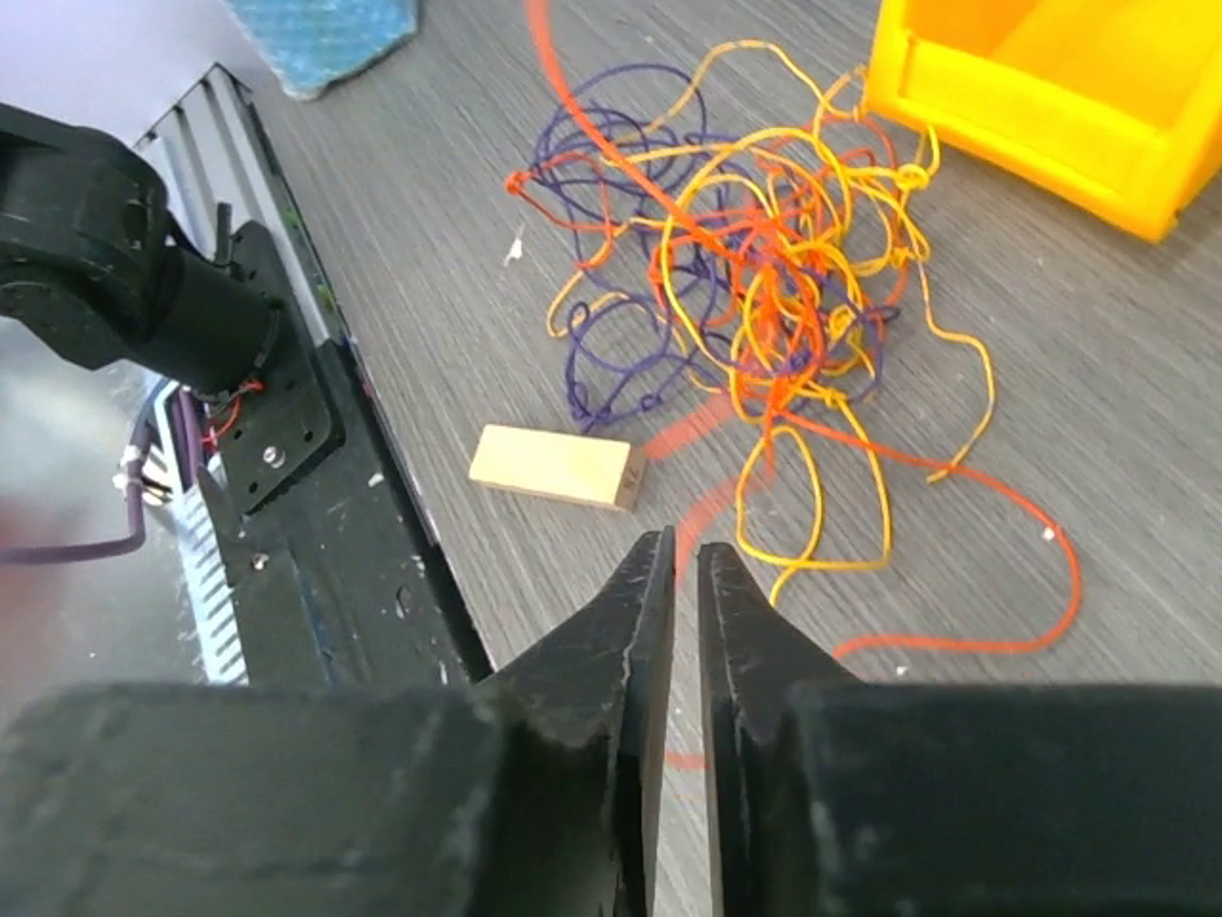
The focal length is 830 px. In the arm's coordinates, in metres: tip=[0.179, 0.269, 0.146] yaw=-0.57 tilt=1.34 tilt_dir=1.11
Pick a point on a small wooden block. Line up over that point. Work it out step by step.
Small wooden block: at (579, 469)
Where the gripper would land: (871, 678)
Error right in the picture ≈ -0.104 m
Error up in the picture ≈ 0.084 m
Picture right, in the arm's axes = (cos(yaw), sin(yaw)) = (cos(-0.57), sin(-0.57)) = (0.842, -0.540)
Picture up, in the arm's axes = (-sin(yaw), cos(yaw)) = (0.540, 0.842)
Move = error right × picture right + error up × picture up = -0.104 × (0.842, -0.540) + 0.084 × (0.540, 0.842) = (-0.042, 0.127) m
Target = tip + move = (0.179, 0.269) + (-0.042, 0.127) = (0.137, 0.396) m
Length of the move = √((-0.042)² + 0.127²) = 0.134 m
Already lined up (within 0.02 m)? 0.134 ≥ 0.02, so no
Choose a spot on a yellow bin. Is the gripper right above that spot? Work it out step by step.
Yellow bin: at (1007, 75)
Where the gripper would land: (871, 678)
Error right in the picture ≈ 0.072 m
Error up in the picture ≈ 0.175 m
Picture right, in the arm's axes = (cos(yaw), sin(yaw)) = (cos(-0.57), sin(-0.57)) = (0.842, -0.540)
Picture up, in the arm's axes = (-sin(yaw), cos(yaw)) = (0.540, 0.842)
Move = error right × picture right + error up × picture up = 0.072 × (0.842, -0.540) + 0.175 × (0.540, 0.842) = (0.155, 0.108) m
Target = tip + move = (0.179, 0.269) + (0.155, 0.108) = (0.334, 0.377) m
Length of the move = √(0.155² + 0.108²) = 0.189 m
Lined up (within 0.02 m)? 0.189 ≥ 0.02, so no
